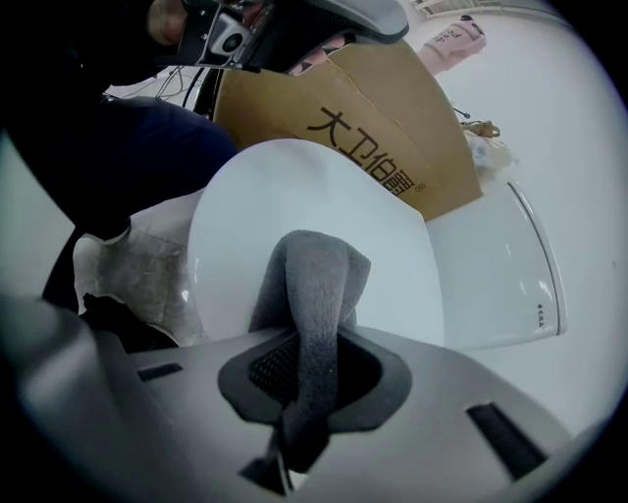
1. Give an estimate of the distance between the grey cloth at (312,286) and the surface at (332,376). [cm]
roughly 6.0cm
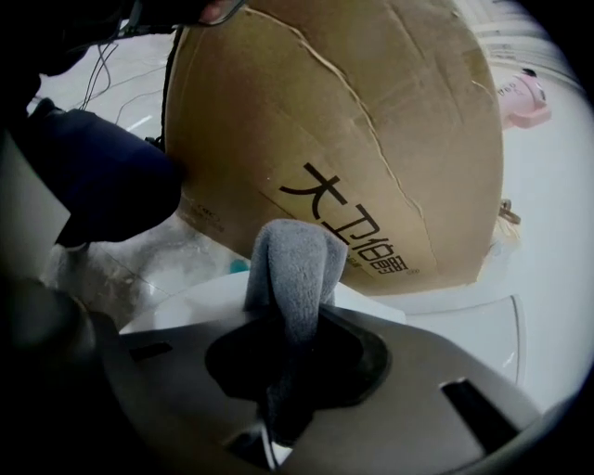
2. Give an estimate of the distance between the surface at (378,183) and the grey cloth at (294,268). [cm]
roughly 14.2cm
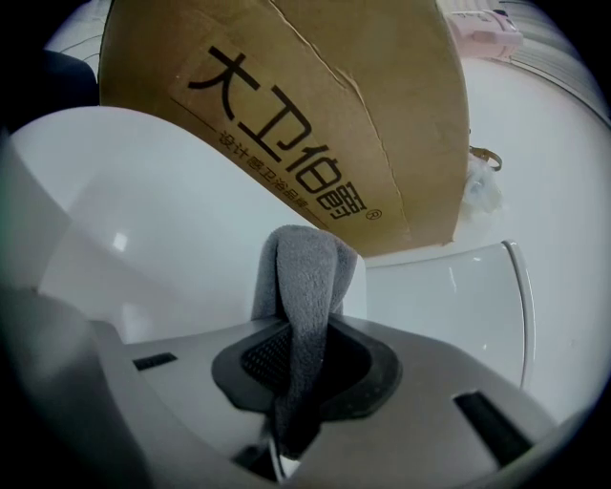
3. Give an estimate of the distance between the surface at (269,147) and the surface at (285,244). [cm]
roughly 16.3cm
